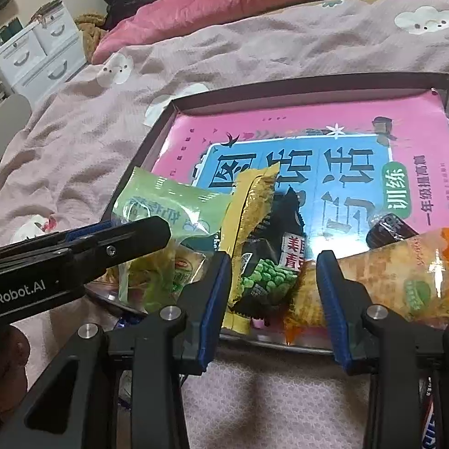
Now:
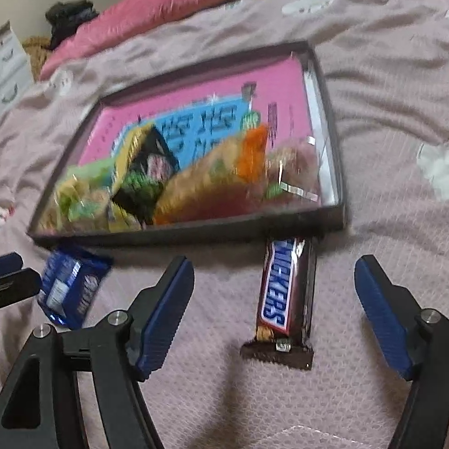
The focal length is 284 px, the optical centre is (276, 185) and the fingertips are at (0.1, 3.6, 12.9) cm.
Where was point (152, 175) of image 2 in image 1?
[288, 265]
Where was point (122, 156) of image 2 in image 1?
[231, 212]
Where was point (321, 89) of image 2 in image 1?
out of view
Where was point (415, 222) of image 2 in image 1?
out of view
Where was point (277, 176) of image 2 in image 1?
out of view
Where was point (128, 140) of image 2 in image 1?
[238, 186]
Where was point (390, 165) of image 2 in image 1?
out of view
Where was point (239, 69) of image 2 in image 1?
[365, 96]
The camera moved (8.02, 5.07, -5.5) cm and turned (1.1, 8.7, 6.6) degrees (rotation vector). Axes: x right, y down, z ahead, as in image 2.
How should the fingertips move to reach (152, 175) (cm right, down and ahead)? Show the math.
In image 1: (288, 265)
Lens distortion: too large to triangulate
Depth by eye ≈ 19.4 cm
Right of the camera ≈ -9.0 cm
Down from the camera ≈ -0.7 cm
From the fingertips = (right, down, depth) − fingertips = (-9.0, -0.7, 19.4) − (0.1, 3.6, 12.9) = (-9.1, -4.3, 6.5) cm
Between the fingers? no
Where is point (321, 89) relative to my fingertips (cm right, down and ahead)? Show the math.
In image 1: out of view, so can't triangulate
Depth by eye ≈ 23.8 cm
Right of the camera ≈ 4.0 cm
Down from the camera ≈ -8.5 cm
From the fingertips = (right, down, depth) − fingertips = (4.0, -8.5, 23.8) − (0.1, 3.6, 12.9) = (3.9, -12.1, 10.9) cm
Between the fingers? no
